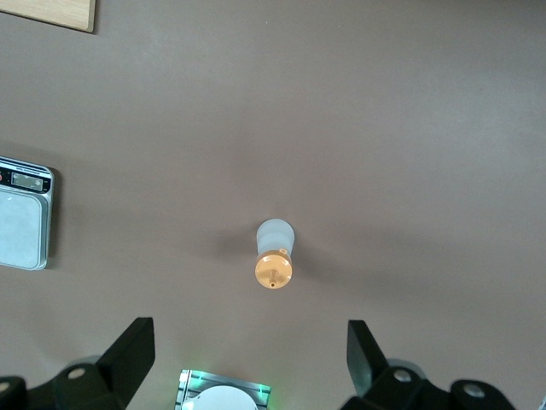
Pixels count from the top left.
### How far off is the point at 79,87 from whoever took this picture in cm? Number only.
56.4

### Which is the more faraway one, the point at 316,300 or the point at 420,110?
point at 316,300

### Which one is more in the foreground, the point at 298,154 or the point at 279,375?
point at 298,154

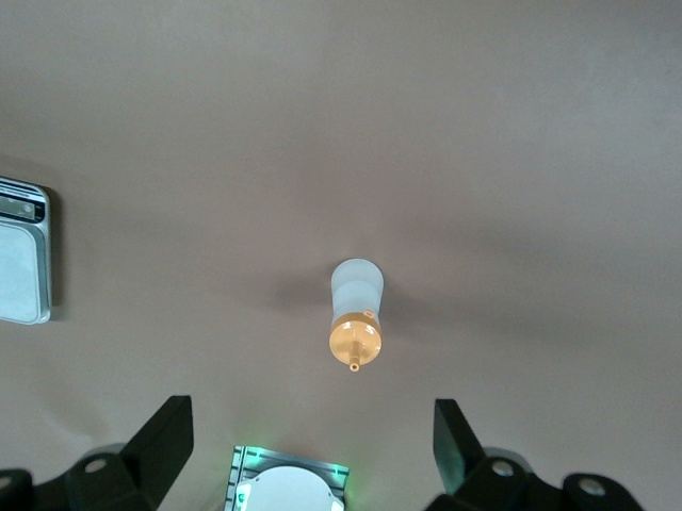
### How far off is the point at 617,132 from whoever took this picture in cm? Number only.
48.6

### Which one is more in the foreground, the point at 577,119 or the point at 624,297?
point at 577,119

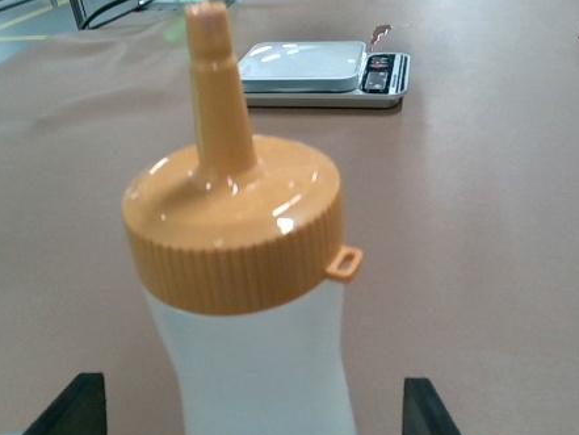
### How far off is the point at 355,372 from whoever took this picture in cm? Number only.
26.7

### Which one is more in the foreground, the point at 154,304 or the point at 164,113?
point at 154,304

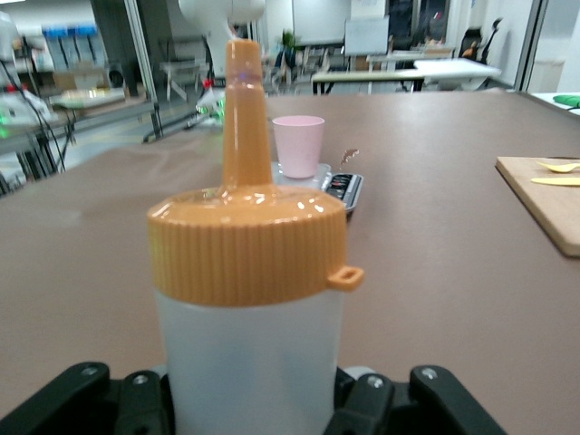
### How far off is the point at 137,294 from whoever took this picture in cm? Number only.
36.3

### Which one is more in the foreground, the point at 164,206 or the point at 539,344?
point at 164,206

